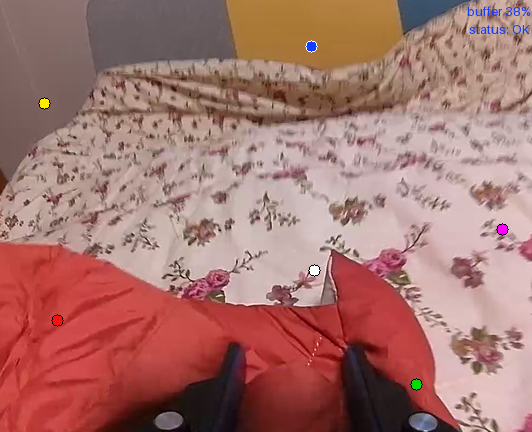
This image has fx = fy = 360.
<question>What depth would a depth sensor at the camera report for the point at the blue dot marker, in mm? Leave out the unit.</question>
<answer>744</answer>
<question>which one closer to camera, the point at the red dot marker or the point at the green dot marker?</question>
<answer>point at the green dot marker</answer>
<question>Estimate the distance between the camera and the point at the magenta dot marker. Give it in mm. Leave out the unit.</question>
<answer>189</answer>
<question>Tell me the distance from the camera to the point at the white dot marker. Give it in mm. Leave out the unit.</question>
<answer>198</answer>
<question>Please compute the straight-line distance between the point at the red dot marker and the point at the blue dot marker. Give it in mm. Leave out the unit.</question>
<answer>772</answer>
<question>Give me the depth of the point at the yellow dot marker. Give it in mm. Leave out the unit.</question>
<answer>1244</answer>
